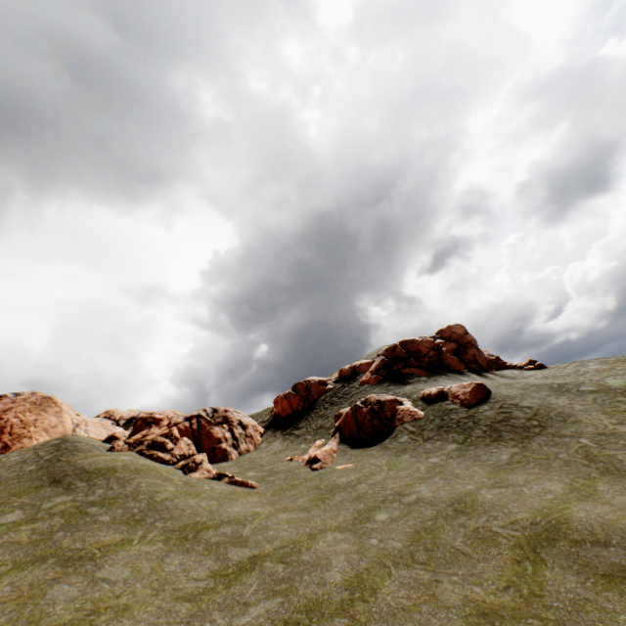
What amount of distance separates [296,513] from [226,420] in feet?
62.5

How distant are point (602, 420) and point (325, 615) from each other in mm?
18429

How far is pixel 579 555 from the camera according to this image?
8.72 m

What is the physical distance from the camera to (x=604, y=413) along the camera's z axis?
60.2 feet

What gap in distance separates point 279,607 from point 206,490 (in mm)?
9687

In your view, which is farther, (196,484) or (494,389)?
(494,389)

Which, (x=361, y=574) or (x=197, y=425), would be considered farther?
(x=197, y=425)

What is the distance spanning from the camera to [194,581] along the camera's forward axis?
9.87m

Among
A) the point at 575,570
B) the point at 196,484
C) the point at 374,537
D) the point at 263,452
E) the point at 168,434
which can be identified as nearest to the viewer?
the point at 575,570

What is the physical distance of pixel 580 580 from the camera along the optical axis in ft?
26.5

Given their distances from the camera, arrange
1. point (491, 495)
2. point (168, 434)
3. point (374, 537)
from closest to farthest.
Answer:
point (374, 537) → point (491, 495) → point (168, 434)

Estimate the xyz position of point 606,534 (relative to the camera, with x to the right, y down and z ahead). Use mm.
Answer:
(8444, 6365, 8992)

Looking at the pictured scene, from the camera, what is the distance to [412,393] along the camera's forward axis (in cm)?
2750

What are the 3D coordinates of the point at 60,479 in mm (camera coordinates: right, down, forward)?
(-13001, 8575, 16094)

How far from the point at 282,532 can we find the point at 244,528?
5.44 feet

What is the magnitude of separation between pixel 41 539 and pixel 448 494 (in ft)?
52.6

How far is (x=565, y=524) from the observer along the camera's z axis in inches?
386

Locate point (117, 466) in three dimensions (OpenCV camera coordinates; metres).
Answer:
(-11.09, 8.70, 17.78)

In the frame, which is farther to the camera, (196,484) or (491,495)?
(196,484)

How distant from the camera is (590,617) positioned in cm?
705

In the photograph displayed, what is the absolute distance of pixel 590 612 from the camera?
7168mm

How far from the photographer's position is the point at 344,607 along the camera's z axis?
8.45m

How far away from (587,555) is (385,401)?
58.2 ft
